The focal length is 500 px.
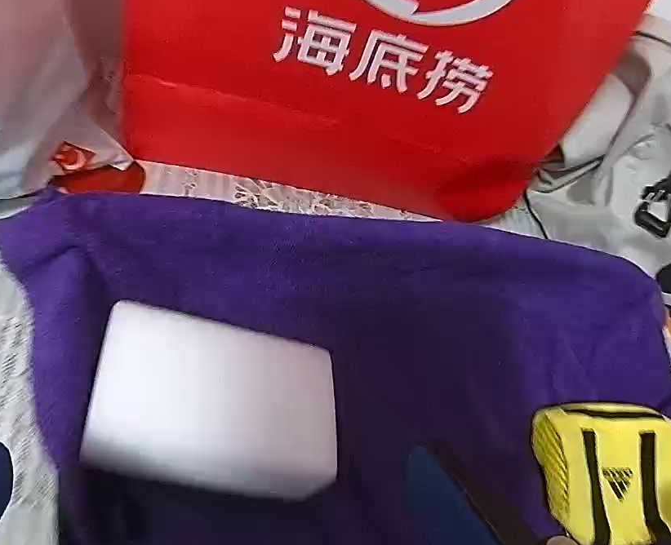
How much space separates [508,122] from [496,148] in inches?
0.68

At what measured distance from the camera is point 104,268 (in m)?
0.168

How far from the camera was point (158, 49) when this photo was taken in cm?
19.4

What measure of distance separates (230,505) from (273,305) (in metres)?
0.086

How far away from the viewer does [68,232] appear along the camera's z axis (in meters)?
0.161

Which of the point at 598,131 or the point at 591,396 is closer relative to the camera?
the point at 591,396

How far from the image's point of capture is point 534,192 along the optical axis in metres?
0.341

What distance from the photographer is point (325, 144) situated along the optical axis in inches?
9.50

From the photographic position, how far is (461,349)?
24.4cm

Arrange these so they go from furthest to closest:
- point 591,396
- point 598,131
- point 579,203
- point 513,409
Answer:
point 579,203
point 598,131
point 591,396
point 513,409

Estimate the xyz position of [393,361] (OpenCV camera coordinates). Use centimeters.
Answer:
(2.7, 4.0, 22.5)

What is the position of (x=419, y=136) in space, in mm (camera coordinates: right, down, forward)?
(43, -66, 240)

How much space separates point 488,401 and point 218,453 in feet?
0.468

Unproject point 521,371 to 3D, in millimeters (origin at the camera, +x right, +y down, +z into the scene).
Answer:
(100, 49, 249)

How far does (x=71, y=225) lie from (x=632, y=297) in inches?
12.55

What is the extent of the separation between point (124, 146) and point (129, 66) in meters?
0.052

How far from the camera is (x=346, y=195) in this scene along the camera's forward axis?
0.272 meters

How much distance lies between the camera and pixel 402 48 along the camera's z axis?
200 millimetres

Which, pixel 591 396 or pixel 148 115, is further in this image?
pixel 591 396

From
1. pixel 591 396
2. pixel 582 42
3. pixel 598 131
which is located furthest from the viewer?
pixel 598 131

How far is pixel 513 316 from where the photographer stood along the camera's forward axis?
26.7cm

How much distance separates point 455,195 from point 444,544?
21.1 cm

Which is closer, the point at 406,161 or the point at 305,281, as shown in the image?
the point at 305,281
